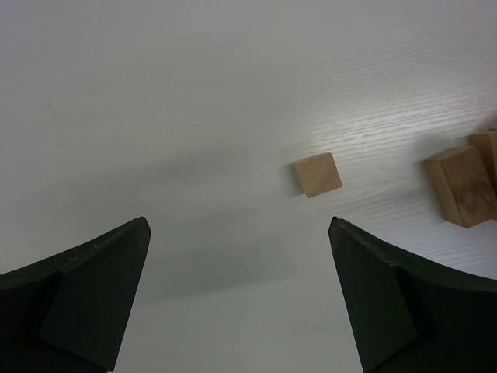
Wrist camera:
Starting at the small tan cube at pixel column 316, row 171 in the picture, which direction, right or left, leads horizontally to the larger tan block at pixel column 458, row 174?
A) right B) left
A) right

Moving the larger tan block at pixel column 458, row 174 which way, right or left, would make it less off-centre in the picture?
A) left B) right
A) left

